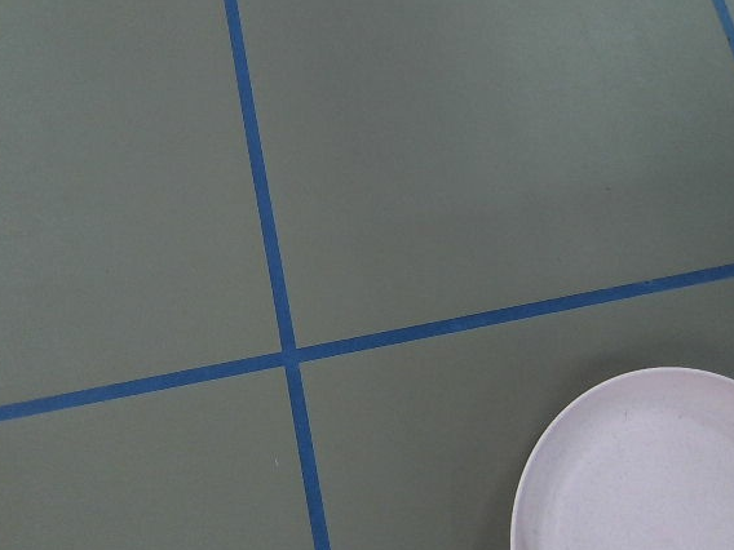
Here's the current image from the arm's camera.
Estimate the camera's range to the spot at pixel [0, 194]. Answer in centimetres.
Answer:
approx. 44.1 centimetres
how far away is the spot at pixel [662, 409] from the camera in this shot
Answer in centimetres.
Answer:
approx. 41.5 centimetres
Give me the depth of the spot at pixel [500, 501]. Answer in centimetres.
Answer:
approx. 40.4 centimetres
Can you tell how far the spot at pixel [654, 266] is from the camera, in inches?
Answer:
approx. 17.5 inches
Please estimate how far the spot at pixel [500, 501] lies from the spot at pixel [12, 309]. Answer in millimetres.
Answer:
approx. 362 millimetres
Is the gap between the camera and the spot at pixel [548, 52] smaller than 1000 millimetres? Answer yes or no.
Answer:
yes
